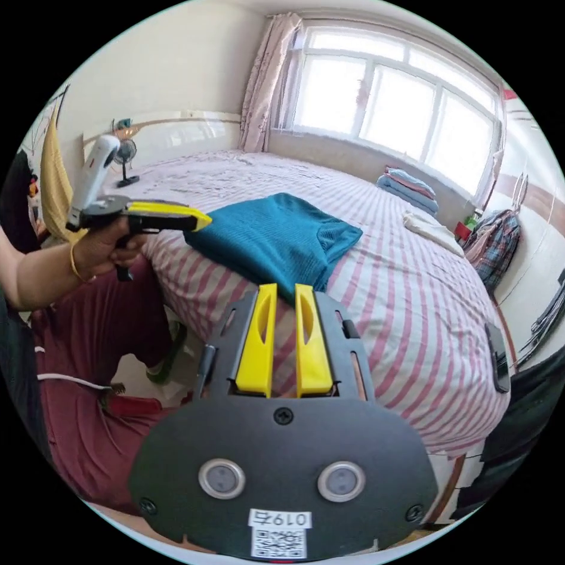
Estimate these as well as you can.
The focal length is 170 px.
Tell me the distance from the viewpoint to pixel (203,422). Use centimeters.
approximately 4.0 centimeters
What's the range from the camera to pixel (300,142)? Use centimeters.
approximately 195.3 centimeters
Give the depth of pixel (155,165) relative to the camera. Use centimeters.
approximately 120.7 centimeters
